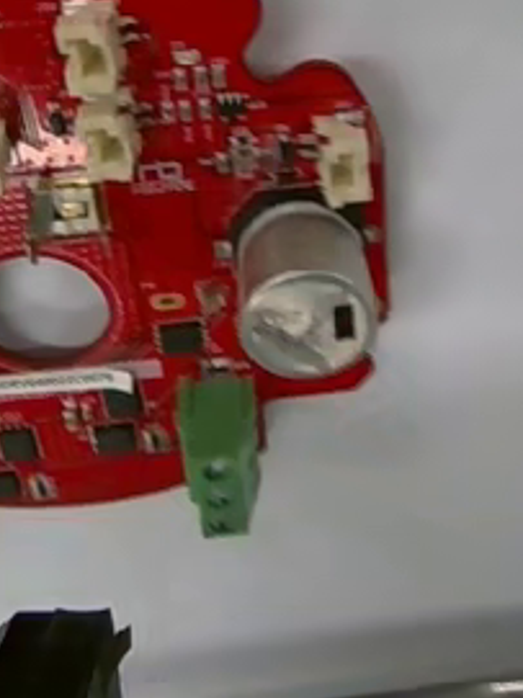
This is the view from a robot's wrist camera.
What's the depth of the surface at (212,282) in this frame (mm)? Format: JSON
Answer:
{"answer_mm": 133}
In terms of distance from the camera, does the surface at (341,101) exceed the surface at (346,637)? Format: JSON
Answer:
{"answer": false}
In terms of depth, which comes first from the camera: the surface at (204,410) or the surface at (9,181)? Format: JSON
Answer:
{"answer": "surface at (9,181)"}
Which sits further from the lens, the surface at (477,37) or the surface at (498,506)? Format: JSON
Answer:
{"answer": "surface at (498,506)"}
